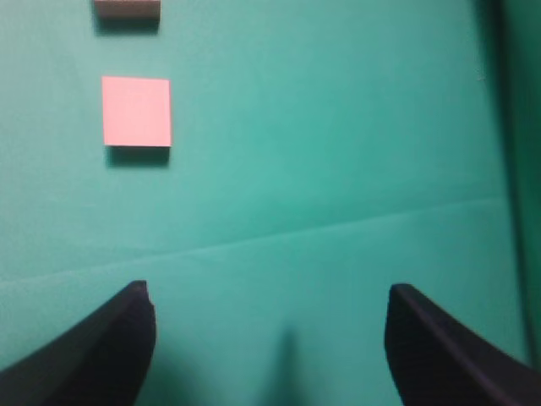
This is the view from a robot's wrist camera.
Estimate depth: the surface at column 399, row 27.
25.8 centimeters
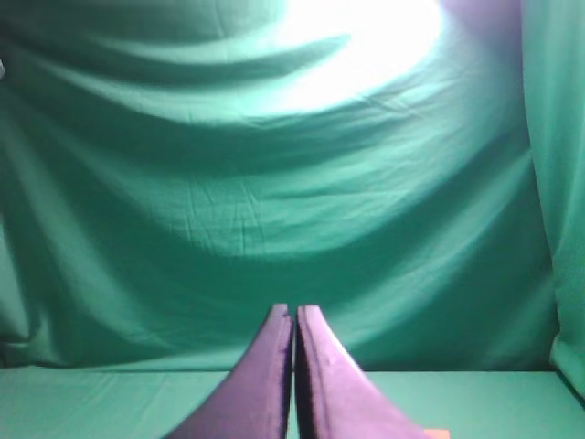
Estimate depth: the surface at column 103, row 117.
63.3 centimeters
